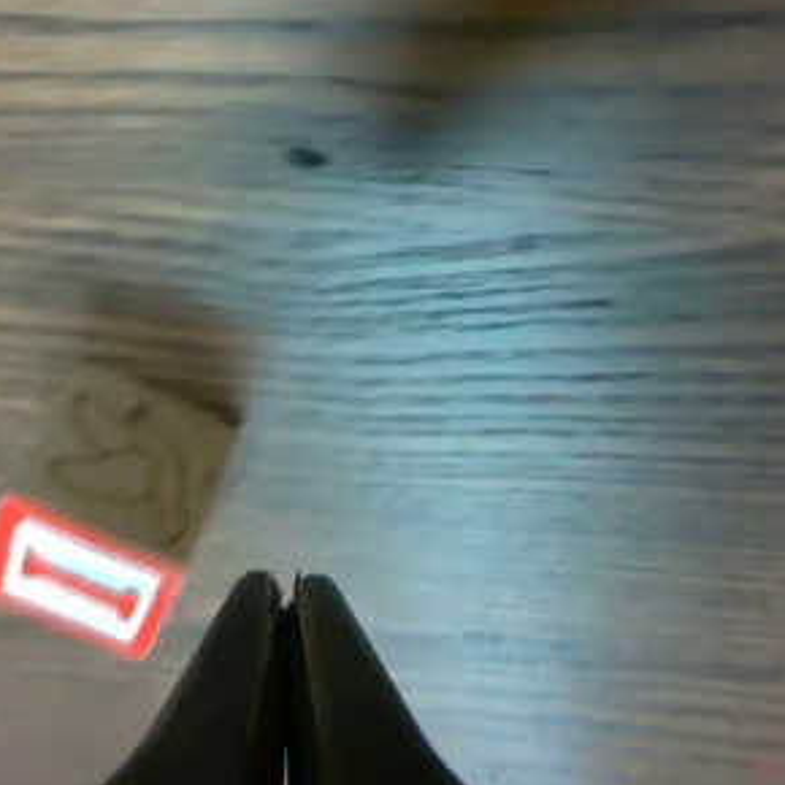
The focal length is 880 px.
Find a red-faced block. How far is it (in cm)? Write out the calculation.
Position in the image: (82, 580)
Edges: (56, 626), (153, 388)
Size in pixels = √((153 - 56)² + (626 - 388)²) = 257 px
True size ≈ 4.0 cm
Depth = focal length × true size / size in pixels = 880 × 4.0 / 257 = 13.7 cm
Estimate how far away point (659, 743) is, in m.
0.17
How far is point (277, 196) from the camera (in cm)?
11.9
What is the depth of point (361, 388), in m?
0.14
